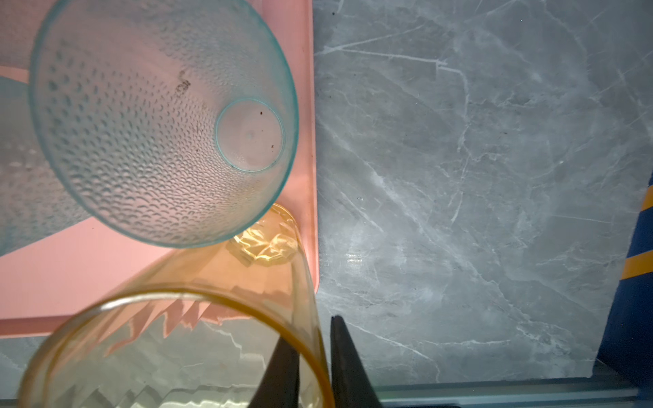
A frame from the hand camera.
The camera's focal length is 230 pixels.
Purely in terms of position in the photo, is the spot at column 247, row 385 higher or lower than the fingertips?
Lower.
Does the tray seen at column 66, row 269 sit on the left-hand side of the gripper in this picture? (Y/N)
Y.
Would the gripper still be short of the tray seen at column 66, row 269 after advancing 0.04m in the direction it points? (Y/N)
Y.
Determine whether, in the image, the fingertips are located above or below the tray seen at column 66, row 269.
Below.
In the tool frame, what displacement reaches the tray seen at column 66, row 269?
Left by 0.216m, down by 0.049m and forward by 0.084m.
